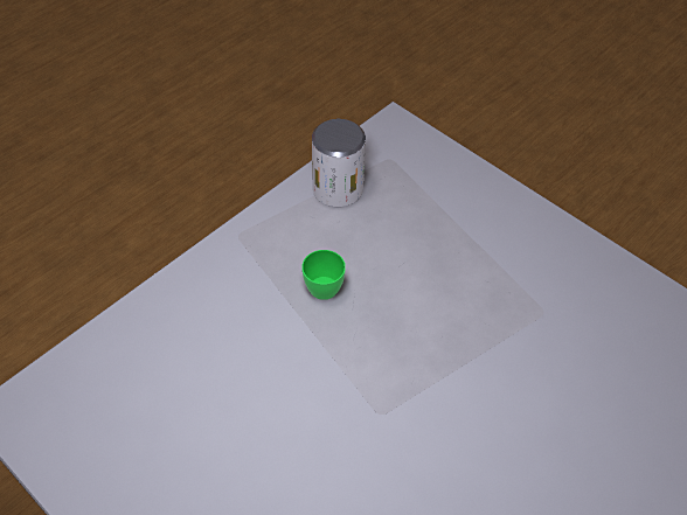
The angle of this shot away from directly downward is 38°.
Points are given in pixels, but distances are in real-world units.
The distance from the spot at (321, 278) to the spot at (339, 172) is 5.9 in.
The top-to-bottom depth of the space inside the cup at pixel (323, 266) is 1.8 in.
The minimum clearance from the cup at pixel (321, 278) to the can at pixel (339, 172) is 4.5 in.
